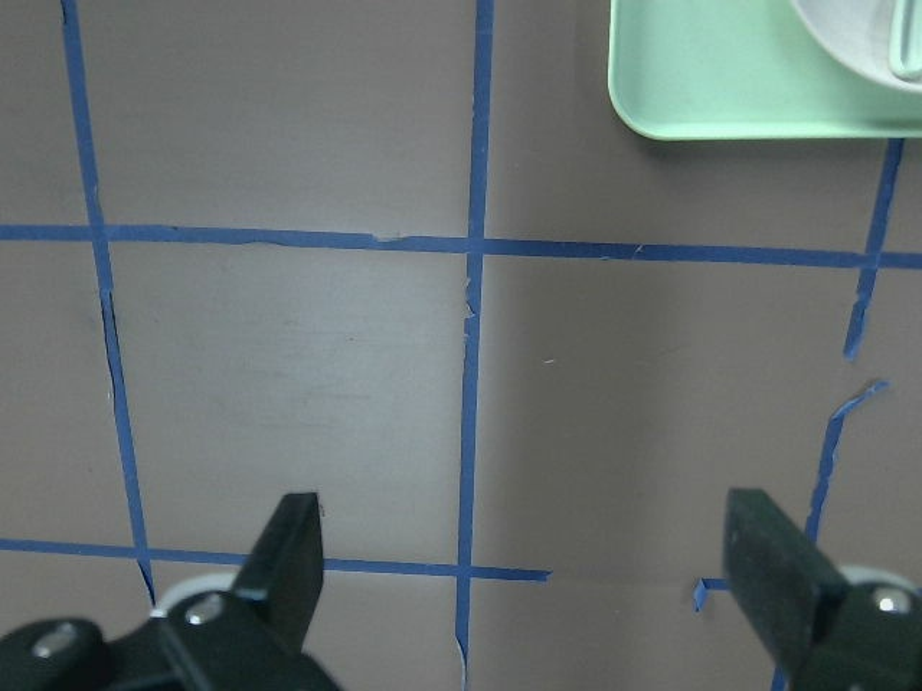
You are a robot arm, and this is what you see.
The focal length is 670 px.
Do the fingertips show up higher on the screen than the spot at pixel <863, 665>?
Yes.
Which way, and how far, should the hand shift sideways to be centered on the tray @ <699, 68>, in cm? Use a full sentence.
Lining my fingers up with the tray @ <699, 68> takes a sideways move of 10.9 cm to the right.
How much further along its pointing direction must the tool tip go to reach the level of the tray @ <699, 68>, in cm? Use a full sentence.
Along the tool axis, the tray @ <699, 68> sits beyond the tool tip by 25.3 cm.
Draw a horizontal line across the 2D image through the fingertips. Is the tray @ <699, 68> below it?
No.
